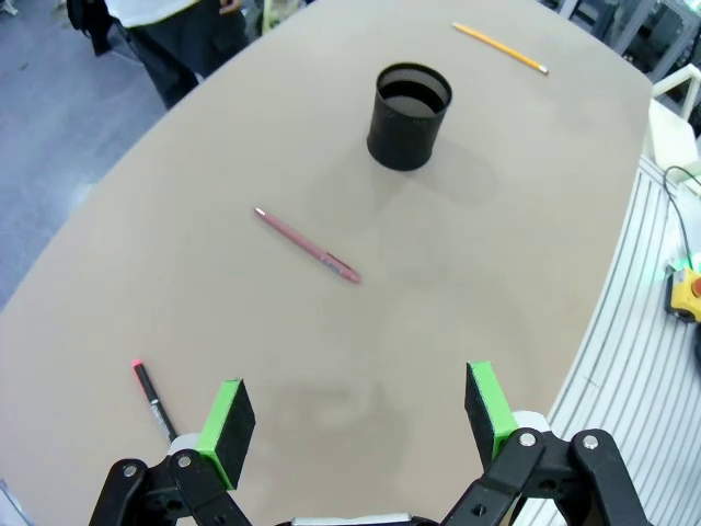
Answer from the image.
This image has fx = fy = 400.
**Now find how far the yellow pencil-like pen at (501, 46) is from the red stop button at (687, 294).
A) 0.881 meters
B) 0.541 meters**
B) 0.541 meters

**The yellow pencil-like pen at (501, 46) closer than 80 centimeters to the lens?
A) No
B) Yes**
B) Yes

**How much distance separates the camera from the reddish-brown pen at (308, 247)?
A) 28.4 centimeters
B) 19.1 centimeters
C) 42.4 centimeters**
C) 42.4 centimeters

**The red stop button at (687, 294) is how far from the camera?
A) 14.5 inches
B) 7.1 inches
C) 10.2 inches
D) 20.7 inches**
D) 20.7 inches

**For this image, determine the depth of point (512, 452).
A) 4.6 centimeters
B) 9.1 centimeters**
B) 9.1 centimeters

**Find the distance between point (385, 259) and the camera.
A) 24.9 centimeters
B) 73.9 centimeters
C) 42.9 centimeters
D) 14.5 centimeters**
C) 42.9 centimeters

